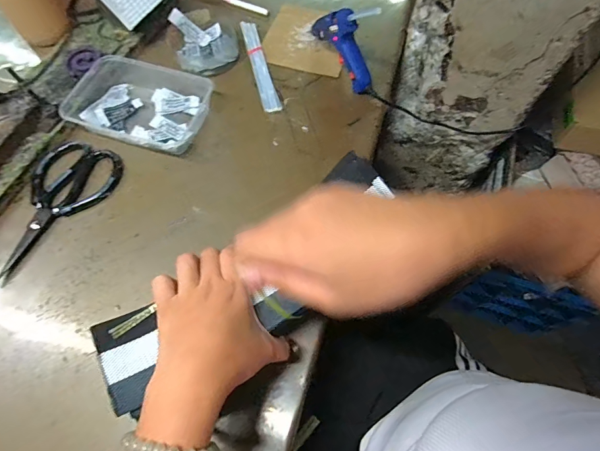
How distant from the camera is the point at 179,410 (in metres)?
0.237

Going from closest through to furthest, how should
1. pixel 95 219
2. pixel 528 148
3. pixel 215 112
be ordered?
pixel 95 219, pixel 215 112, pixel 528 148

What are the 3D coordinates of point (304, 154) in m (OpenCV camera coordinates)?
(0.007, -0.094, 0.484)

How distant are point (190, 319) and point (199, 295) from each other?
21 mm

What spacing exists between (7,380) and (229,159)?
324 millimetres

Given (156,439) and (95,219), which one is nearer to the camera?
(156,439)

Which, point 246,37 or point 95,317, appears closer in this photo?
point 95,317

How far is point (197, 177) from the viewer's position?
476 mm

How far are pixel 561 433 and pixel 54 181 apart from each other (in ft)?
1.806

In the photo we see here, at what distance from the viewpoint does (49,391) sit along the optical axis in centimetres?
37.8

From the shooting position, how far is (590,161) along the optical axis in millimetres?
618

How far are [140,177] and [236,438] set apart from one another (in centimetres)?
32.3

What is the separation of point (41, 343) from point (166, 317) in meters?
0.196

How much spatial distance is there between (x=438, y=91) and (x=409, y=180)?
0.258m

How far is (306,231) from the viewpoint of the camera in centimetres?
19.0

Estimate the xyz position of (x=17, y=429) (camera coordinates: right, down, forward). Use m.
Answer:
(-0.263, 0.189, 0.366)

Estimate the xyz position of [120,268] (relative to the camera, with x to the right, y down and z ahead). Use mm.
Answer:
(-202, 48, 432)

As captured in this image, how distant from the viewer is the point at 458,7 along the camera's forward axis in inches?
17.00

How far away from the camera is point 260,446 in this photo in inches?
13.98

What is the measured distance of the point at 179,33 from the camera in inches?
22.19

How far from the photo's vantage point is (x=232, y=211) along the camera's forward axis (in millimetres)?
452

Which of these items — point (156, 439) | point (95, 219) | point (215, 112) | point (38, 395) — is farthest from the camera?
point (215, 112)
